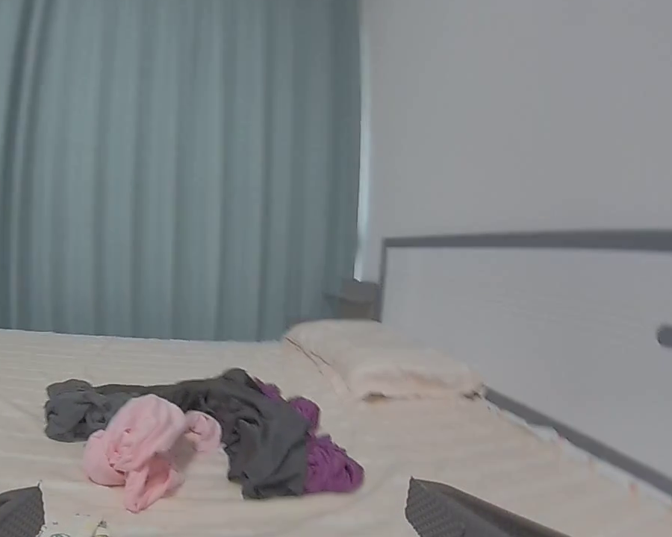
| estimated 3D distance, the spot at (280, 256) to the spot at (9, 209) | 1379 mm |
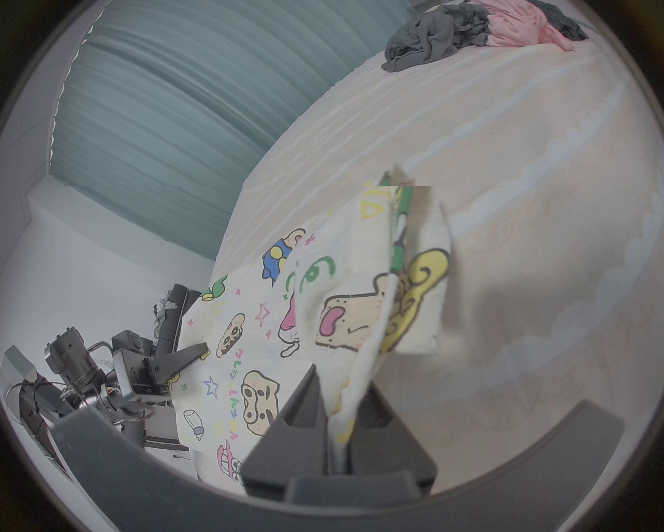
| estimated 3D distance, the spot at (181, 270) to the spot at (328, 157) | 2165 mm |
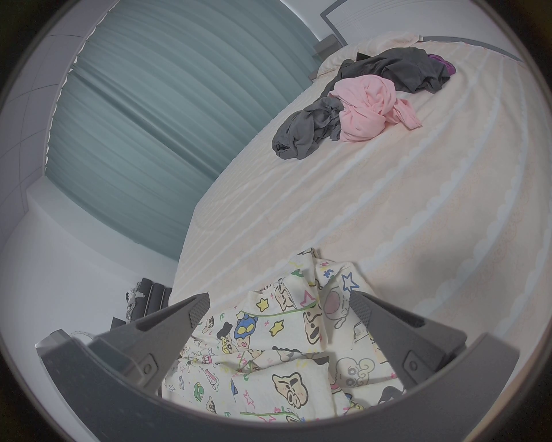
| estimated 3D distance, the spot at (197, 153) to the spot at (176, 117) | 401 mm |
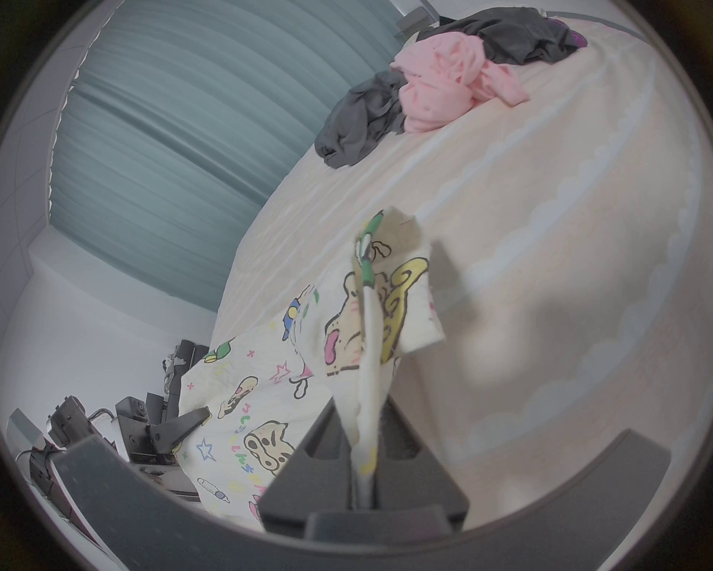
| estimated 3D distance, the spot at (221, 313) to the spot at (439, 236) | 840 mm |
